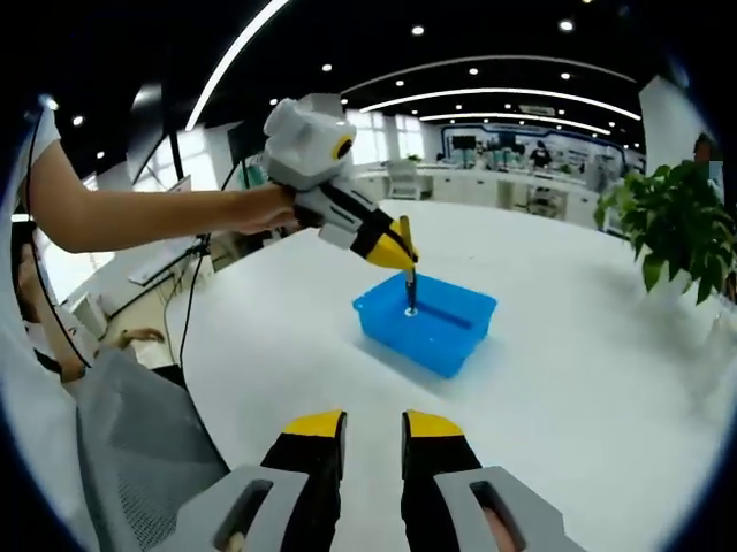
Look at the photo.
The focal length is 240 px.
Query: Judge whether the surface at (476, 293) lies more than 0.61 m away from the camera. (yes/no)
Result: no
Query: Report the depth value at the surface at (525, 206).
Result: 3.425 m
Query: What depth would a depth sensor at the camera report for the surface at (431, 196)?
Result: 2.832 m
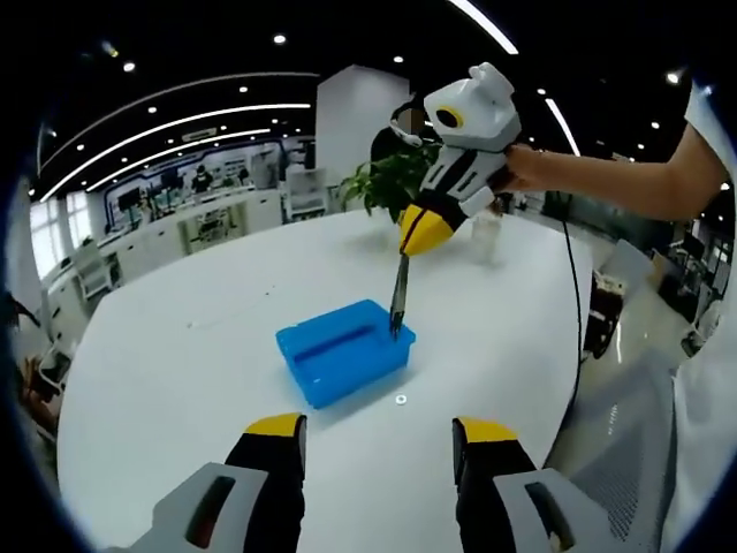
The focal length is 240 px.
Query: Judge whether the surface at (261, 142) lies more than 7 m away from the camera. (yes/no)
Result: no
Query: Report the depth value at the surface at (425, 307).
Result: 0.488 m
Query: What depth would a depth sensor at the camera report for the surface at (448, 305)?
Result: 0.493 m
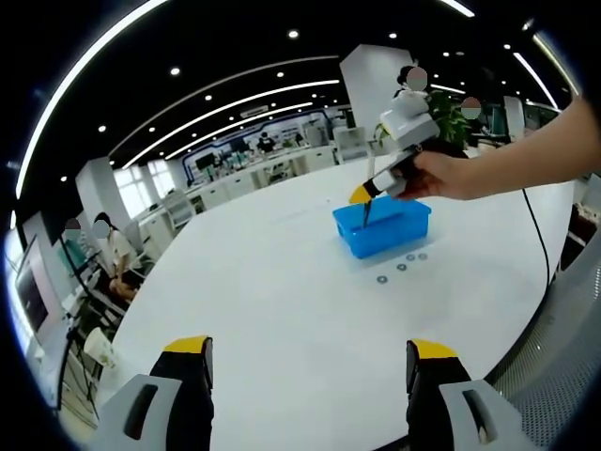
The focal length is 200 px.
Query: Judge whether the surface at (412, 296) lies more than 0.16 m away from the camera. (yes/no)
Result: yes
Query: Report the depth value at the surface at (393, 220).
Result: 0.418 m
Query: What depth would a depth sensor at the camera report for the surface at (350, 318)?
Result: 0.238 m
